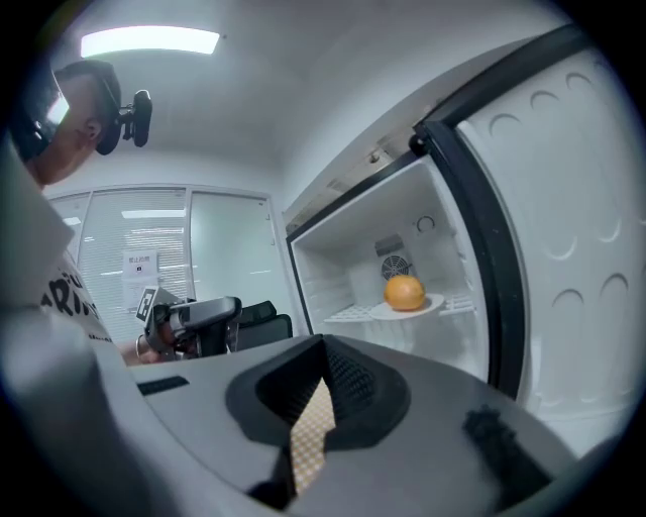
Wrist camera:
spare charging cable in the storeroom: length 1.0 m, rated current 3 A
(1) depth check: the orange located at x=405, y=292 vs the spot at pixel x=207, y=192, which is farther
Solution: the spot at pixel x=207, y=192
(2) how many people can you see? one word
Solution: One
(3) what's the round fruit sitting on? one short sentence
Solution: The orange is sitting on a white plate.
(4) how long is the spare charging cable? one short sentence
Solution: The spare charging cable is 1.0 m long.
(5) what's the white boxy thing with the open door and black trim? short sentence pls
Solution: It's a small fridge.
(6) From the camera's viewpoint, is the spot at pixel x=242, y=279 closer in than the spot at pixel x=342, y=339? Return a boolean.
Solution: false
